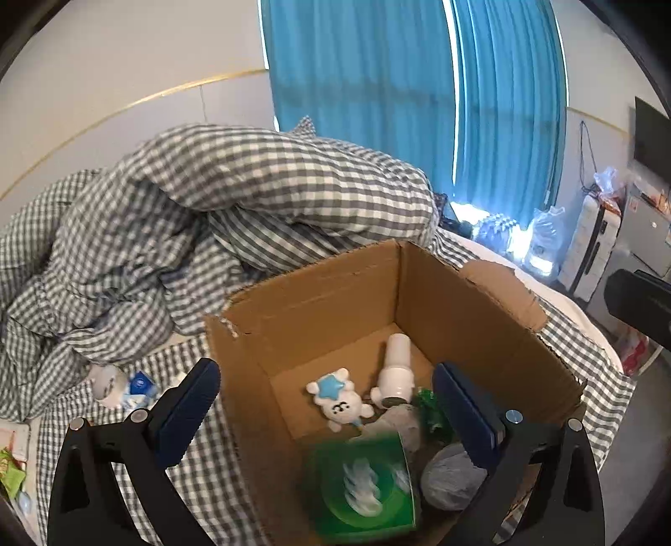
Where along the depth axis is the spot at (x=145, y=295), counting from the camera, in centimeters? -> Roughly 37 centimeters from the viewpoint.
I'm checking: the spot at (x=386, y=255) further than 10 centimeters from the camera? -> yes
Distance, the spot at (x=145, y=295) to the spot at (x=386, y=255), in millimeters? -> They're about 398 millimeters apart.
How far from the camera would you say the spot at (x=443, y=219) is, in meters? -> Estimated at 1.86 meters.
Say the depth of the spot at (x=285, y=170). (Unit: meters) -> I'd estimate 0.27 meters.
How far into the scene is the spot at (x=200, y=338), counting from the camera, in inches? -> Its depth is about 16 inches.
